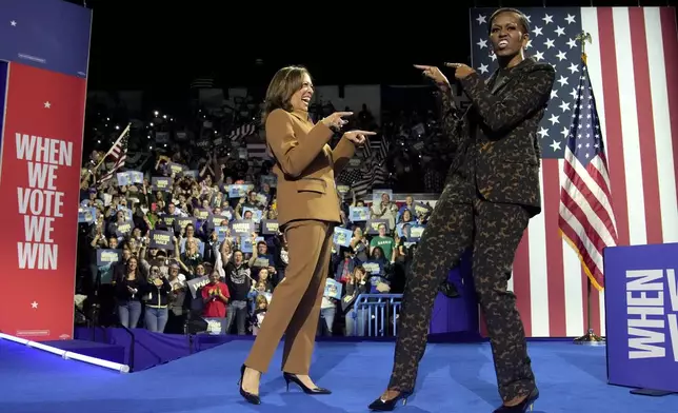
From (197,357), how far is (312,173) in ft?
5.69

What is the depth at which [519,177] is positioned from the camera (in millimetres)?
2045

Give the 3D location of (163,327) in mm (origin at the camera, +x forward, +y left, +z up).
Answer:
(6730, 1880, -1293)

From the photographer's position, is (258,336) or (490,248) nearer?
(490,248)

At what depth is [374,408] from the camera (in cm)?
206

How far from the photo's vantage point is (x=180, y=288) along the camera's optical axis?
688cm

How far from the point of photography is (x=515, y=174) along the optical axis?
2.04m

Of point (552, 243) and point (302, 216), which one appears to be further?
point (552, 243)

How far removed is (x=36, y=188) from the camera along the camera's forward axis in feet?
17.4

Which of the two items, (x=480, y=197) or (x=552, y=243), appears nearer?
(x=480, y=197)

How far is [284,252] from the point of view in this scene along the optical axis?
23.9 feet

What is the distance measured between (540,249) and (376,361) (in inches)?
107

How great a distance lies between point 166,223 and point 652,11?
19.5ft

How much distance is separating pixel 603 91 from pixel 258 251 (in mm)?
4090

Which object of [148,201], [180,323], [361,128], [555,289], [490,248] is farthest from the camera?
[361,128]

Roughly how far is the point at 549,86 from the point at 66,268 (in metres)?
4.72

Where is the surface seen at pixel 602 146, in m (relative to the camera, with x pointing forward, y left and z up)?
(5.34, -2.24, 0.51)

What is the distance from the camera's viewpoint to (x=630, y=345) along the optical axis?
2740mm

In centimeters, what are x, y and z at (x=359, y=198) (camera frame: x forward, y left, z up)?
(966, -32, 12)

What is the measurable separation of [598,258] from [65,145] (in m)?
4.65

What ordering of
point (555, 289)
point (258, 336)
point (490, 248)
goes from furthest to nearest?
point (555, 289) → point (258, 336) → point (490, 248)

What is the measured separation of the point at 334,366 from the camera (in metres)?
3.41

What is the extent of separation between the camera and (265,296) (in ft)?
22.0
